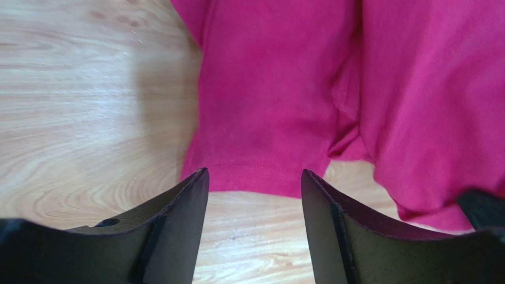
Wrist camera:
How far do the fingertips need to slide left or right to match up with the pink cloth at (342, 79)?
A) 57 millimeters left
B) 57 millimeters right

B

Along the approach vector, what's the offset from the TCP to the pink cloth?
A) 60 millimeters
B) 36 millimeters

A

